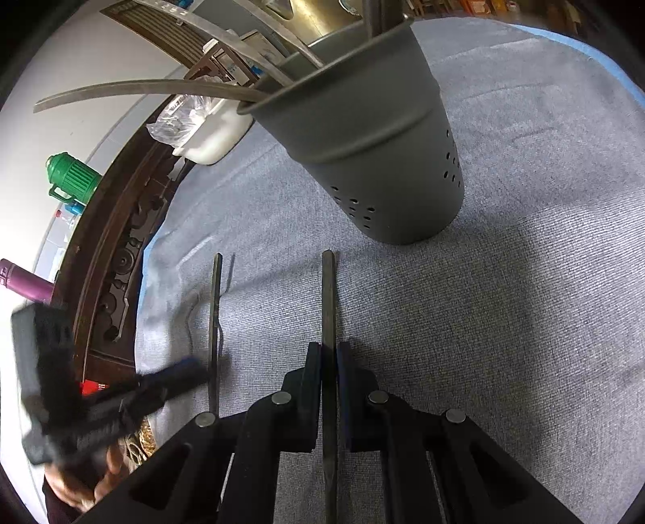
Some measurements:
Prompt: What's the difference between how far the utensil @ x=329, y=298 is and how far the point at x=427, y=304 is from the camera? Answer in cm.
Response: 3.0 centimeters

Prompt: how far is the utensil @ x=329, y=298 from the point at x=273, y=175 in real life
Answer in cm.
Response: 16.9 centimeters

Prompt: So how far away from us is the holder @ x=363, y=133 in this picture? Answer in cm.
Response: 6.8 centimeters

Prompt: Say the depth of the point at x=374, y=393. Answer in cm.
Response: 8.0 centimeters

